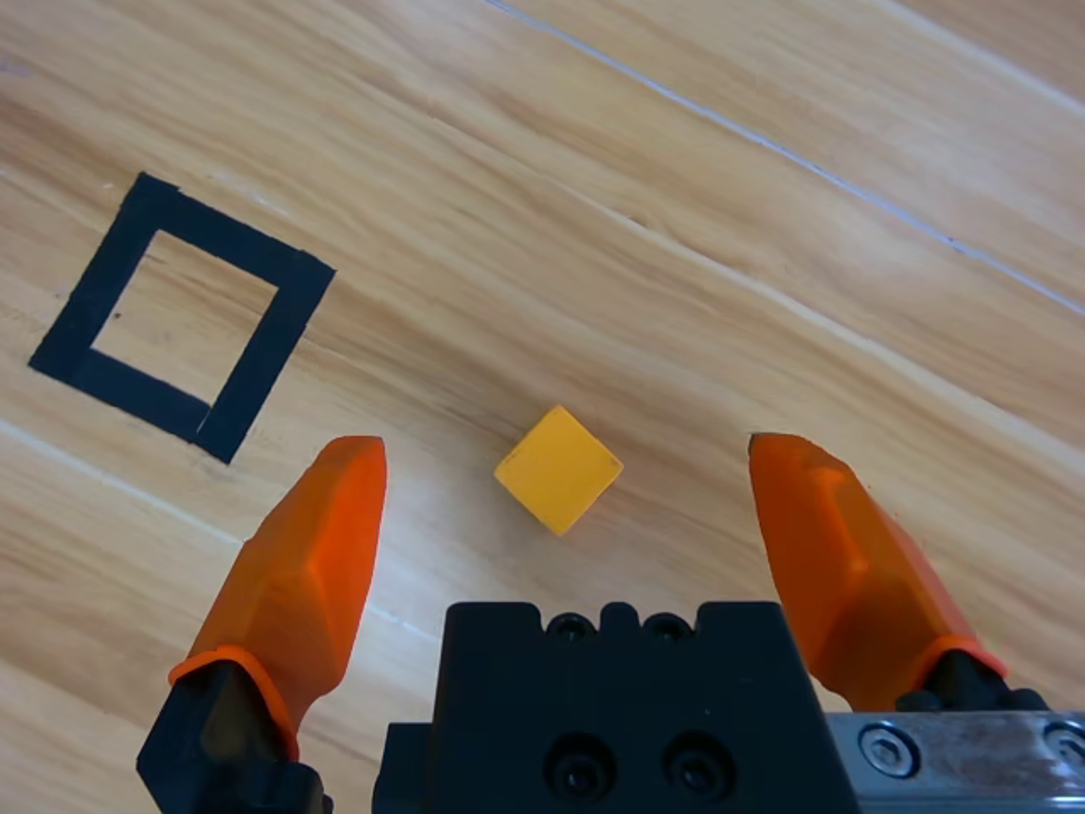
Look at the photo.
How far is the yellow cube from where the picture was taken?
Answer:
~27.3cm.
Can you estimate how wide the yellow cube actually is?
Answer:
~3.8cm.
